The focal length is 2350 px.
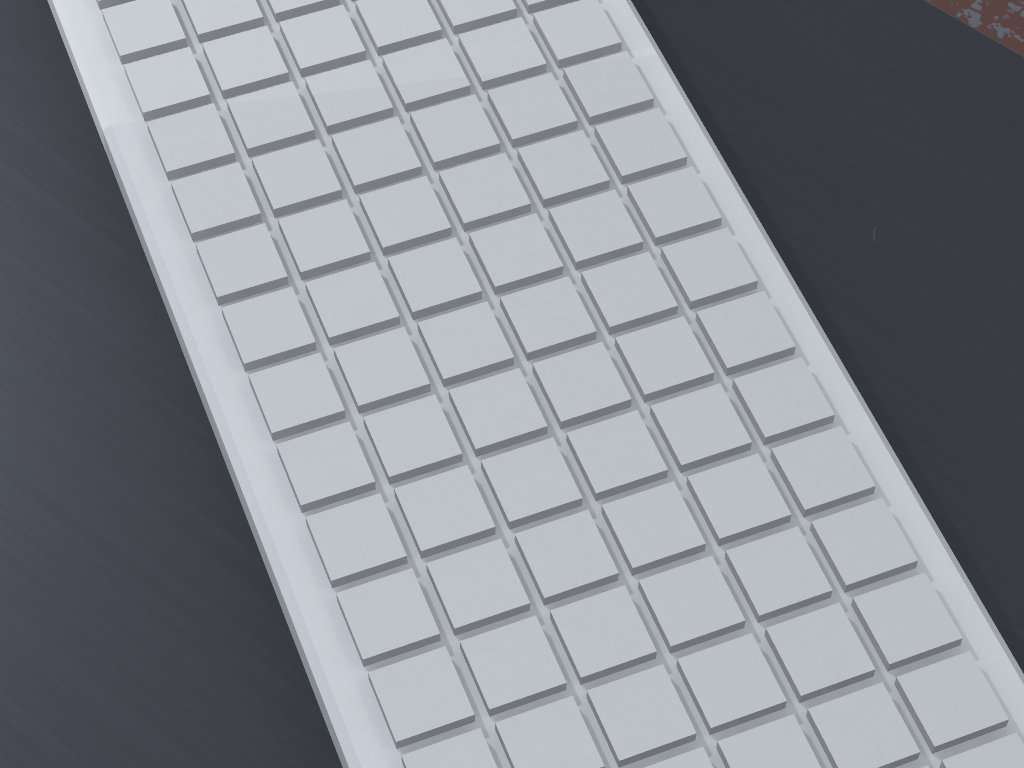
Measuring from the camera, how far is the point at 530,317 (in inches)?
19.87

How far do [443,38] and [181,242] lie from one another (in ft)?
0.28

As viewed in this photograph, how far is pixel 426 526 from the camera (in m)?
0.47

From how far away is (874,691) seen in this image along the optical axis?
1.487 ft

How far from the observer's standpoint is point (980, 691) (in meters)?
0.45

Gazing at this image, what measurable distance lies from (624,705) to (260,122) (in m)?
0.17

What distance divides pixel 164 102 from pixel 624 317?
0.12 metres

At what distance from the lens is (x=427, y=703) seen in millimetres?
451

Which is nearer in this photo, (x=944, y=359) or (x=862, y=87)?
(x=944, y=359)

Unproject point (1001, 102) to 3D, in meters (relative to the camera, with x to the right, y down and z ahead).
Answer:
(0.118, -0.068, 0.564)

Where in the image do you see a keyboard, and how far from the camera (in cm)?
(529,397), 49.3 cm

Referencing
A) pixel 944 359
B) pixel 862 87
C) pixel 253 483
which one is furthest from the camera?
pixel 862 87

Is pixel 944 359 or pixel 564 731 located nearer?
pixel 564 731

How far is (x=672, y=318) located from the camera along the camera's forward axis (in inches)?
20.02

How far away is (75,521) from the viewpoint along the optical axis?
494 mm

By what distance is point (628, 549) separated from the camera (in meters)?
0.47

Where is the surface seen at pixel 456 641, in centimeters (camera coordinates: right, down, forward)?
(-1.1, 5.1, 46.2)

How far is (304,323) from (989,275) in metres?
0.16
